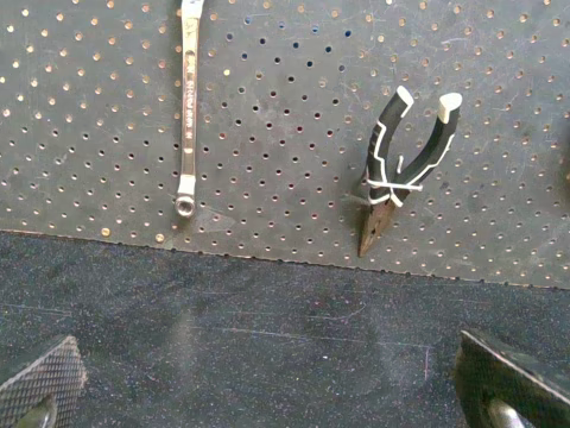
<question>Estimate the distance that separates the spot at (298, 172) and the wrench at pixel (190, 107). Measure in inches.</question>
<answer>They're about 4.2 in apart.</answer>
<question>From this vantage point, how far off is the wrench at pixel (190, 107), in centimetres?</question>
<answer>30.7 cm from the camera.</answer>
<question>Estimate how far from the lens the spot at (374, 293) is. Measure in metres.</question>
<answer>Roughly 0.360 m from the viewpoint.</answer>
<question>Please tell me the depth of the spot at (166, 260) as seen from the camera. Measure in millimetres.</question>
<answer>That's 352 mm.</answer>
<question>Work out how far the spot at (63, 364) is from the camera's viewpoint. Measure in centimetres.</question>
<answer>Looks like 8.9 cm.</answer>
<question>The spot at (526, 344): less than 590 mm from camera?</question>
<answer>Yep.</answer>
